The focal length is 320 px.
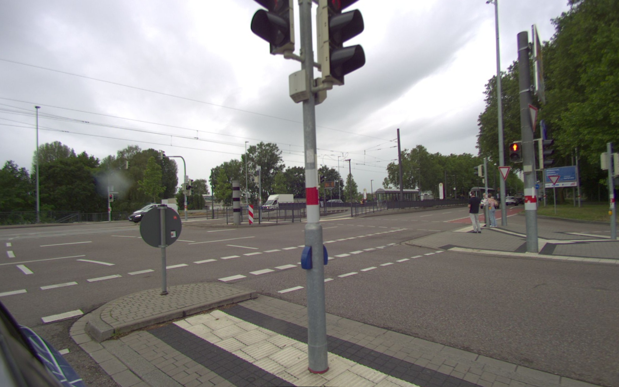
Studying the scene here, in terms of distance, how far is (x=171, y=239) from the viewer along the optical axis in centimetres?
1286

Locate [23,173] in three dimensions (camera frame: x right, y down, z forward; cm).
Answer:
(-4871, -326, 5560)

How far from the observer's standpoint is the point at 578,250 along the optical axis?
9476mm

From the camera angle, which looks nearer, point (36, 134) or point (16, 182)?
point (36, 134)

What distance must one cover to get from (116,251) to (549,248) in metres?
13.4

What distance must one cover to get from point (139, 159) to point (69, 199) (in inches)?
595

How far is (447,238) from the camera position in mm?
12098

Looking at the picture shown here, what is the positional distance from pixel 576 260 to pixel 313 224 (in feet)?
44.5

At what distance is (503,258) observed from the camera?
829 cm

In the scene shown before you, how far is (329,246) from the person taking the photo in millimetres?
10572

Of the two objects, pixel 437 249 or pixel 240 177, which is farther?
pixel 240 177

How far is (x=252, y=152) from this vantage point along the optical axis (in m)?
77.4

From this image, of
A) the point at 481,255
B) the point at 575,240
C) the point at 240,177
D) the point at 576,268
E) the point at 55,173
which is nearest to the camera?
the point at 576,268

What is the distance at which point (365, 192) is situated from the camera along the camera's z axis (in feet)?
174

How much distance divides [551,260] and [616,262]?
4.31 ft

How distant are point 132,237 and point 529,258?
564 inches

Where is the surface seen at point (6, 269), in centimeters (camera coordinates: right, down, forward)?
(-686, 171, 739)

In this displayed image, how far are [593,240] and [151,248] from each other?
15793 mm

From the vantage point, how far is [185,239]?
1294cm

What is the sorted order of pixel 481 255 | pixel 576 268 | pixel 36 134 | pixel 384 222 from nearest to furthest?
1. pixel 576 268
2. pixel 481 255
3. pixel 384 222
4. pixel 36 134

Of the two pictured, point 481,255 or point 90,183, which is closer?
point 481,255

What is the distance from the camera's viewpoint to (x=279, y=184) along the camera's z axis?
2527 inches

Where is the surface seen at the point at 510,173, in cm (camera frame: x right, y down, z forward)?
(1104, -102, 1728)
